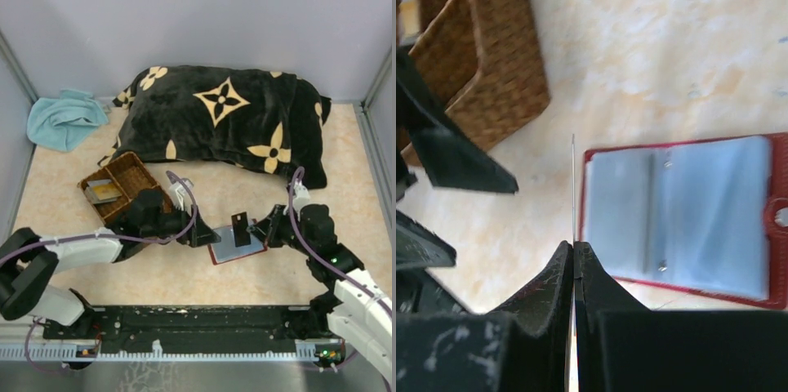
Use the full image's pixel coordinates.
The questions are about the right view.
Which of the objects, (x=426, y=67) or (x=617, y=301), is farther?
(x=426, y=67)

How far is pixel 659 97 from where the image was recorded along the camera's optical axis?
270 millimetres

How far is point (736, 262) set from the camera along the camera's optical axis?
0.697 ft

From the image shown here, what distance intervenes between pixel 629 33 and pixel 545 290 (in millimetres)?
262

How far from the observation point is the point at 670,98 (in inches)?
10.35

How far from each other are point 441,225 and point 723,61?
37.6 centimetres

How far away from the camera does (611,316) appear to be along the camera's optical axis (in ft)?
0.114

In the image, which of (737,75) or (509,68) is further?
(509,68)

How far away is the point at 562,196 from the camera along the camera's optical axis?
32.2 centimetres

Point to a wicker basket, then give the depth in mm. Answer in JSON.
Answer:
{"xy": [485, 73], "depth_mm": 290}

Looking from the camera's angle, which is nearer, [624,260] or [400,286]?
[624,260]

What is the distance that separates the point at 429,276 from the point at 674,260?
13.79 inches

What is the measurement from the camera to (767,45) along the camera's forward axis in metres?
0.224

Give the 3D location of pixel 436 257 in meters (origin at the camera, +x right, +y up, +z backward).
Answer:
(-0.080, -0.032, -0.180)

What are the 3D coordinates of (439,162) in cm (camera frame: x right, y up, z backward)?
(-10.8, 2.4, -24.7)

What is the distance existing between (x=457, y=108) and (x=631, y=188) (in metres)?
0.172

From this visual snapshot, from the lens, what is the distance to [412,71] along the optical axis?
0.759 feet

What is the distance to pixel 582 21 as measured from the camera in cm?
32.9
